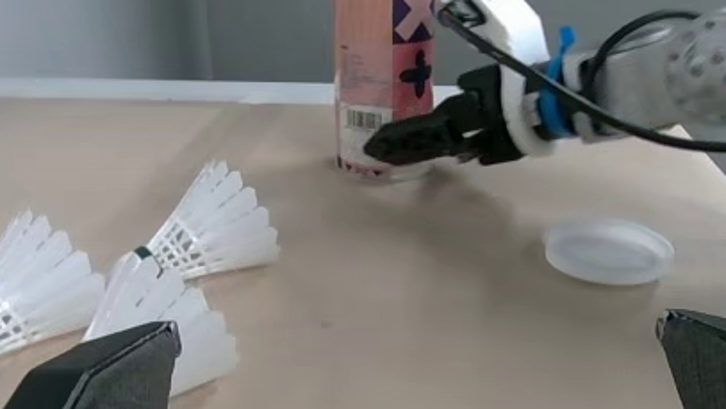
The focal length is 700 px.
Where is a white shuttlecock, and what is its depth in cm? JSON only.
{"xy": [34, 292], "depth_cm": 31.0}
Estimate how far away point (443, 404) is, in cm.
27.4
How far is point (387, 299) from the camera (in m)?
0.349
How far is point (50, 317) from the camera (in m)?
0.311
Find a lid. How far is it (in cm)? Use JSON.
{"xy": [594, 250], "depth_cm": 39.1}
